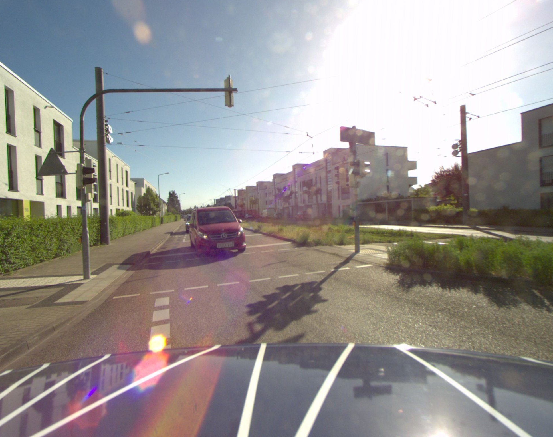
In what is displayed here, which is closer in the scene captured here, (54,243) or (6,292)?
(6,292)

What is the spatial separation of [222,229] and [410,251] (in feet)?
20.7

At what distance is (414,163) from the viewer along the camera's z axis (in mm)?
48026

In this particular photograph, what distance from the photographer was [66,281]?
694cm

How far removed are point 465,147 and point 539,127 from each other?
5.05 metres

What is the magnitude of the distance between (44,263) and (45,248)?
0.59 meters

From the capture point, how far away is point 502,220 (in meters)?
20.2

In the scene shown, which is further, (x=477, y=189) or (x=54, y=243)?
(x=477, y=189)

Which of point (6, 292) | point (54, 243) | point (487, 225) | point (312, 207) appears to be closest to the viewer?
point (6, 292)

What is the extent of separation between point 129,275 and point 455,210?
85.7 ft

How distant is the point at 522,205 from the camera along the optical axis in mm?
22315

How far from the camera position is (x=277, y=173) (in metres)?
78.2

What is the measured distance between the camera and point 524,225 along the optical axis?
62.3ft

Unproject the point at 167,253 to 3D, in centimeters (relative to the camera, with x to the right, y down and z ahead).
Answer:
(-527, 167, 1219)

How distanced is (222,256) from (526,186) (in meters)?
25.5

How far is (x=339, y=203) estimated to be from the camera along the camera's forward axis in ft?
155

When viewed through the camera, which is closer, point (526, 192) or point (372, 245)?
point (372, 245)

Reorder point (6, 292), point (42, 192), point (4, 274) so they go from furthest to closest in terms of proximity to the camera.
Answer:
point (42, 192)
point (4, 274)
point (6, 292)

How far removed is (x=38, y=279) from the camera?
705cm

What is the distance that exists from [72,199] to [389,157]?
149 ft

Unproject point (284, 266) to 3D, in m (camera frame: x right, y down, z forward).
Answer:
(0.20, 1.48, 8.13)

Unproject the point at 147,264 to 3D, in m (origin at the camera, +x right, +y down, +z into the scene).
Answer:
(-4.89, 1.73, 9.58)

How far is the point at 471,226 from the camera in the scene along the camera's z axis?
71.8 feet
